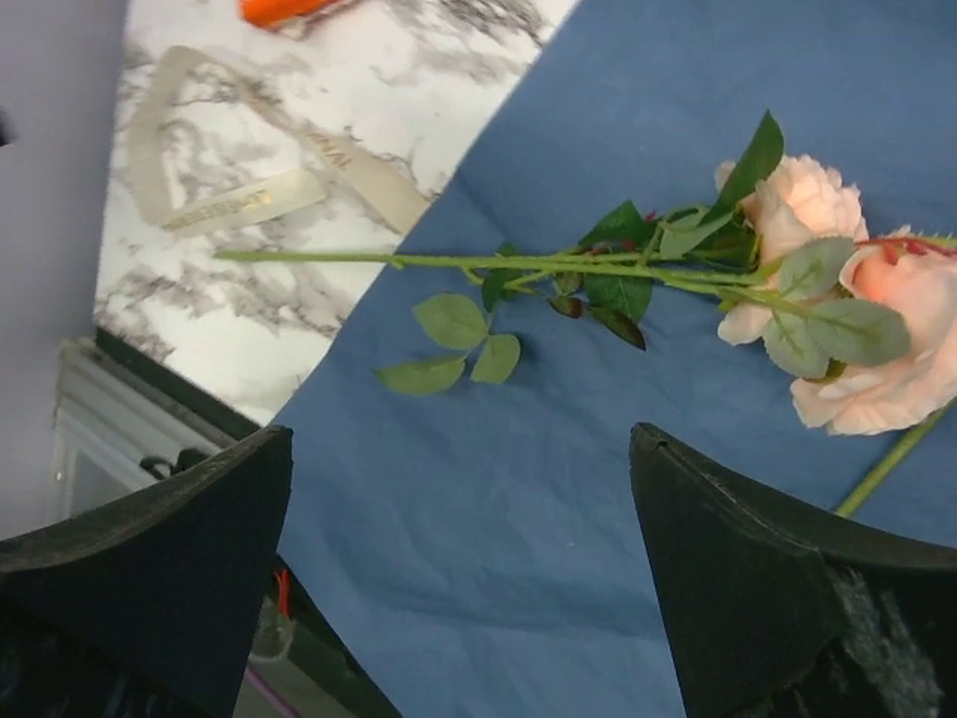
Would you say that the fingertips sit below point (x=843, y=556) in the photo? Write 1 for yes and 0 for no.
0.
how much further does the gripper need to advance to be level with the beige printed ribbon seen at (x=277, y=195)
Roughly 26.6cm ahead of the tips.
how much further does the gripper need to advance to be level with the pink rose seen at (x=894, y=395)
Roughly 3.5cm ahead of the tips.
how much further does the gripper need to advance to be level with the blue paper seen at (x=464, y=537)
Roughly 6.7cm ahead of the tips.
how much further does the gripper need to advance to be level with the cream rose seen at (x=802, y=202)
Roughly 9.7cm ahead of the tips.
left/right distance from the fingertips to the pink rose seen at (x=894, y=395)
14.5cm right or so.
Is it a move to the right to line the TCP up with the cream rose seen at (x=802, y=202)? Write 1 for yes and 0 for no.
1
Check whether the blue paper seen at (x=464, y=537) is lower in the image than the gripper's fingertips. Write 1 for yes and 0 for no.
1.
